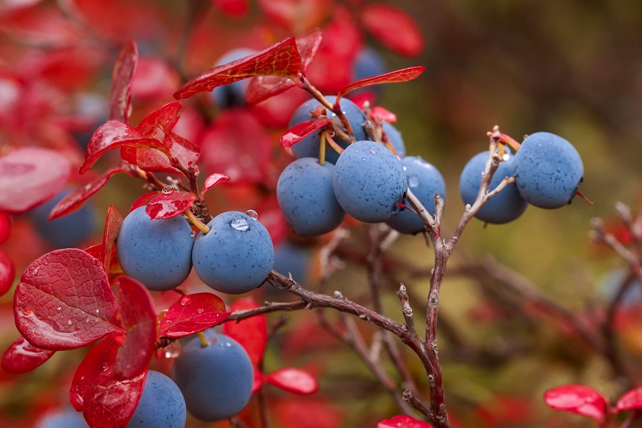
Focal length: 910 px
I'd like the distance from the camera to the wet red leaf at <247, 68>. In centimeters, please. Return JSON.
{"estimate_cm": 9.2}
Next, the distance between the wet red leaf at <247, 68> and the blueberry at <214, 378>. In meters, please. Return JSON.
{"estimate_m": 0.035}
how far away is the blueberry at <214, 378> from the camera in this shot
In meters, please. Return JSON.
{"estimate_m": 0.102}
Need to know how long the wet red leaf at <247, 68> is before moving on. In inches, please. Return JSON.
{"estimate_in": 0.5}
